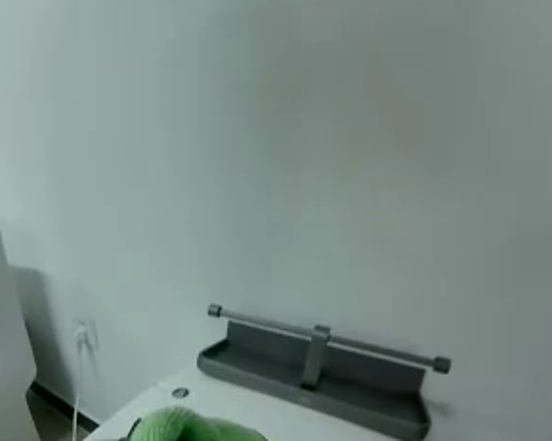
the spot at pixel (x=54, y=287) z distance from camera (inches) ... 21.2
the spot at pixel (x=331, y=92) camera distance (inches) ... 13.8
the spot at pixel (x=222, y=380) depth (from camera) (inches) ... 12.9
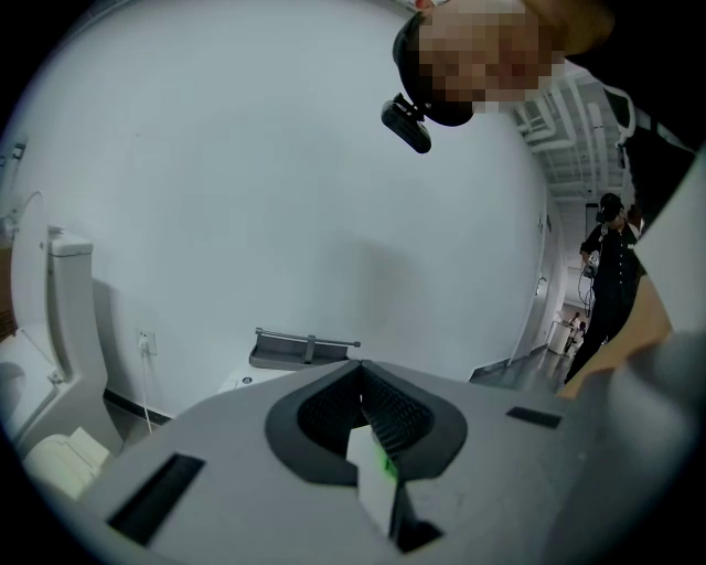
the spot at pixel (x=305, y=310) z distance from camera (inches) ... 17.8
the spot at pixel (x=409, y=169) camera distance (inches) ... 19.3
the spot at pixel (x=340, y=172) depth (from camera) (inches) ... 16.4
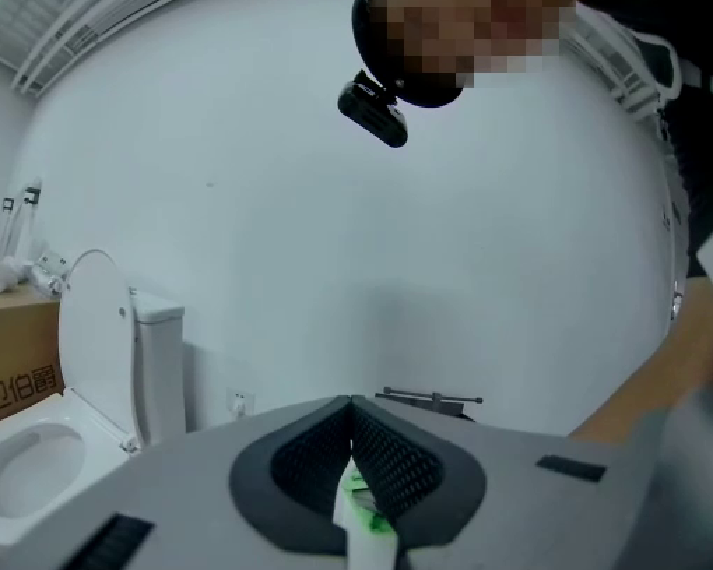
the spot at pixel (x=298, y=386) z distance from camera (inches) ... 20.5
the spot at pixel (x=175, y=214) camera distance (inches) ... 19.3
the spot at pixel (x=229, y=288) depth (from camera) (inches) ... 19.9
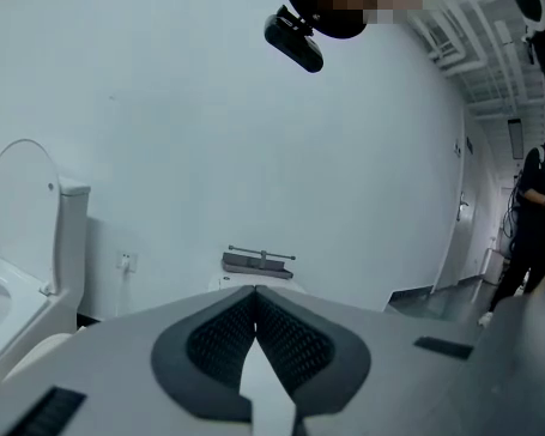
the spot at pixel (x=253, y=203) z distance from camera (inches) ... 28.0
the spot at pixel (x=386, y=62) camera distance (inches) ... 34.1
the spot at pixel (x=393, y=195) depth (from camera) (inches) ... 40.5
